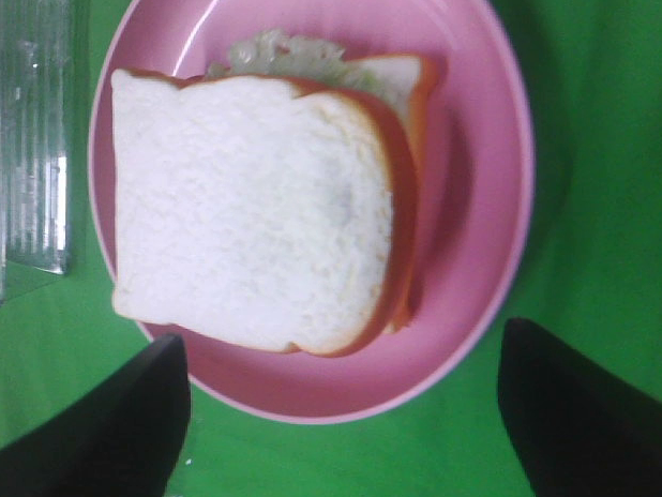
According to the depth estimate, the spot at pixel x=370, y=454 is 25.8 cm from the camera.
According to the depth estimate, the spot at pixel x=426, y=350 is 21.6 cm from the camera.
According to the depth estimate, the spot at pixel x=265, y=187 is 19.3 cm from the camera.
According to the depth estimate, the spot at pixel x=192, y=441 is 30.8 cm from the camera.
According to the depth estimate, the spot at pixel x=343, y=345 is 19.2 cm from the camera.
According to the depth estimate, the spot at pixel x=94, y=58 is 29.5 cm from the camera.
